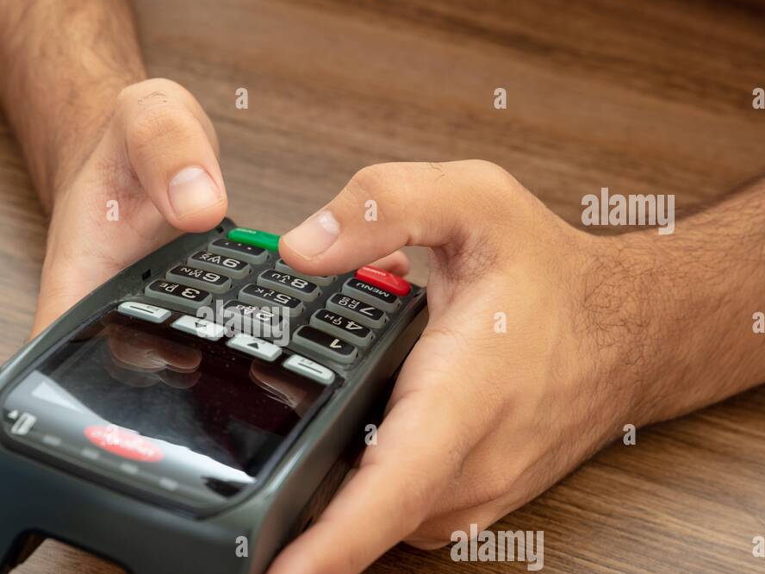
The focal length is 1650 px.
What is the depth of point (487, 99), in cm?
64.7
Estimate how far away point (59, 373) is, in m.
0.428
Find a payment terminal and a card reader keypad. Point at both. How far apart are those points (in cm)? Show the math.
Payment terminal: pixel (183, 424), depth ≈ 41.7 cm
Card reader keypad: pixel (273, 302), depth ≈ 47.1 cm
Difference in the image plane ≈ 4.0 cm
Depth difference = 47.1 - 41.7 = 5.4 cm
Total distance = √(difference in the image plane² + depth difference²) = √(4.0² + 5.4²) = 6.7 cm
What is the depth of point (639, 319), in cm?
51.1
